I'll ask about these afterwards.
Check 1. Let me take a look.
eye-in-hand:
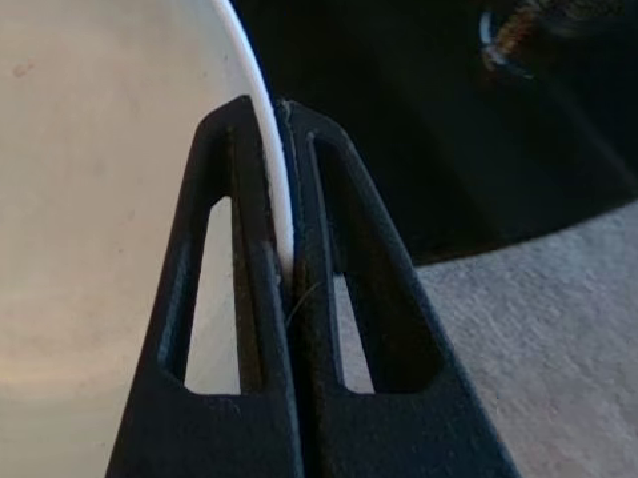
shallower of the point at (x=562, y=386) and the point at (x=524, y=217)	The point at (x=524, y=217).
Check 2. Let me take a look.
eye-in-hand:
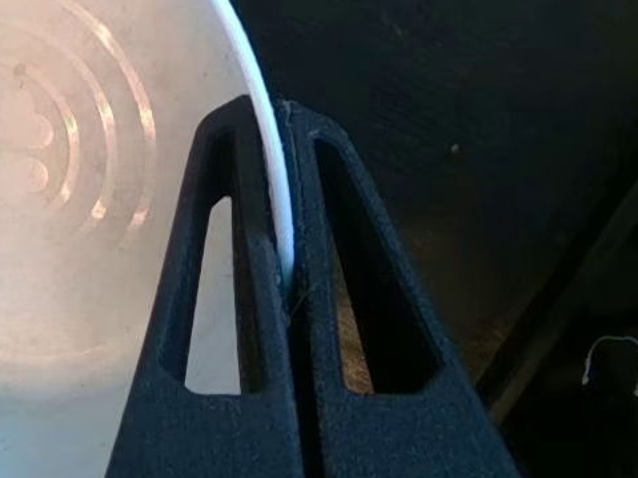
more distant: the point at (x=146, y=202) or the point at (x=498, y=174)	The point at (x=498, y=174).
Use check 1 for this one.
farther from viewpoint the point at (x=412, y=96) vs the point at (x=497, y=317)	The point at (x=497, y=317).
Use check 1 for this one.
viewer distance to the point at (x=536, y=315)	35 inches.
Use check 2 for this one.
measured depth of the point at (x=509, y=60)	7 inches.
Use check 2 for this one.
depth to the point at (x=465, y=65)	7 inches.
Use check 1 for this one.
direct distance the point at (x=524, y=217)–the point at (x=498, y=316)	18 inches.
